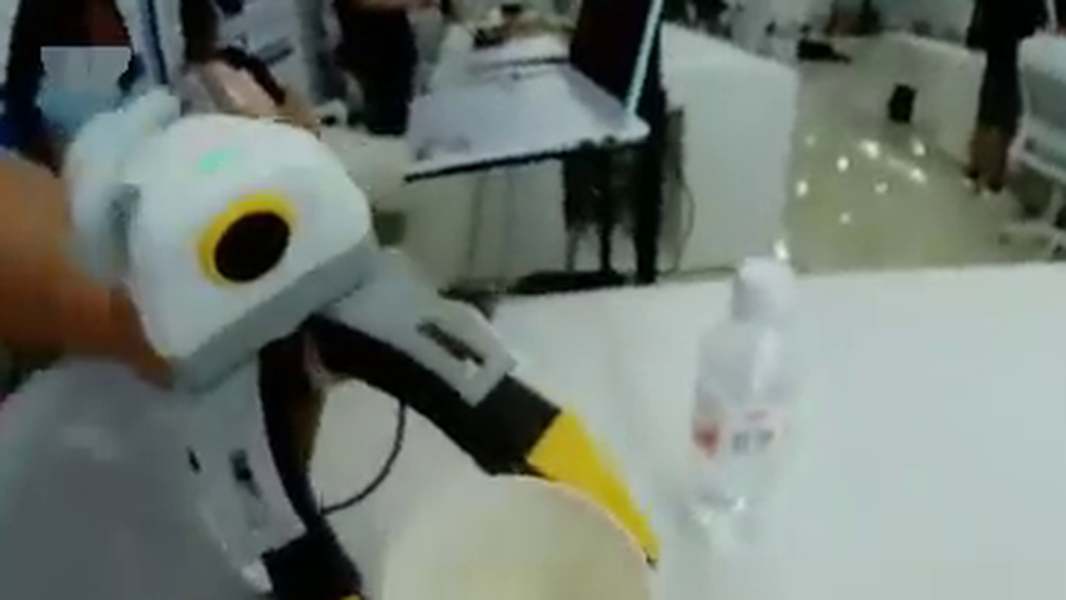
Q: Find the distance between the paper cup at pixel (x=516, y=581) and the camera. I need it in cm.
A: about 15 centimetres
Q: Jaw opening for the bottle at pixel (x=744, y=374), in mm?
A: about 52 millimetres
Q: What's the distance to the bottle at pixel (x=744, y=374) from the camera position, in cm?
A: about 32 centimetres
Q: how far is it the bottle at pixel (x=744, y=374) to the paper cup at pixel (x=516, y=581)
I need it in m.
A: about 0.20 metres
